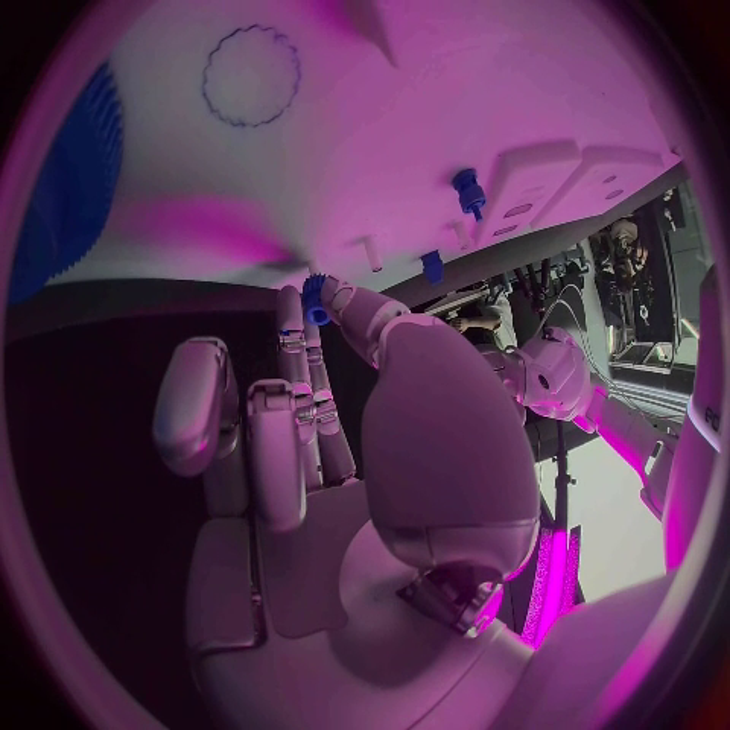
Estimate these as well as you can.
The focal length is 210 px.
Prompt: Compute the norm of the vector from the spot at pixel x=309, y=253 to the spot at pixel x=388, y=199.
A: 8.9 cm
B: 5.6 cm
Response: B

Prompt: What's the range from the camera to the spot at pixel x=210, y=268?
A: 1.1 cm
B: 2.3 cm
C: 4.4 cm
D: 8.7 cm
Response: D

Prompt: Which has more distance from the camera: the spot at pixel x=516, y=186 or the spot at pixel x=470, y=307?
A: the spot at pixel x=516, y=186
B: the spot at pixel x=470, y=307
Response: B

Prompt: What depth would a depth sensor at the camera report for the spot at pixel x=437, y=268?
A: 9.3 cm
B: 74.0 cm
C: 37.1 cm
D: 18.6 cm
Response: D

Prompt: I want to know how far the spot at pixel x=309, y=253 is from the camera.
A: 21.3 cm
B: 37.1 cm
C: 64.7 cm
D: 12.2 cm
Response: D

